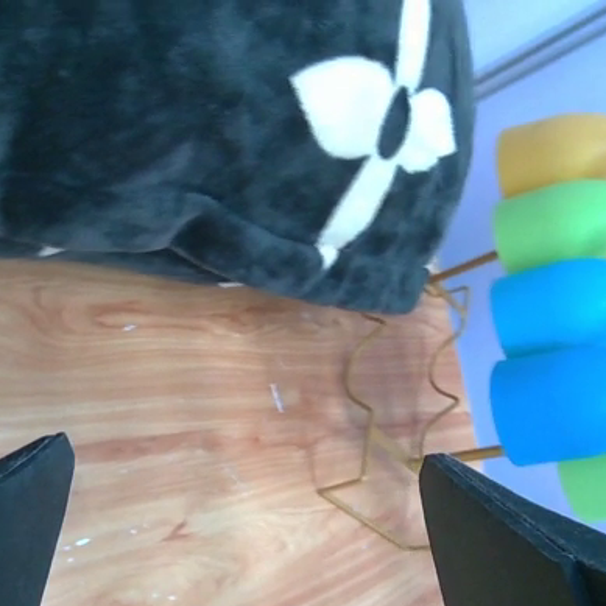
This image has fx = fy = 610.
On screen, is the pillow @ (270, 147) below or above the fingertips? above
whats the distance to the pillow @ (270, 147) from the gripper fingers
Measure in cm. 19.6 cm
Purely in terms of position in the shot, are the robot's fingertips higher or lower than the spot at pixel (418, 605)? higher
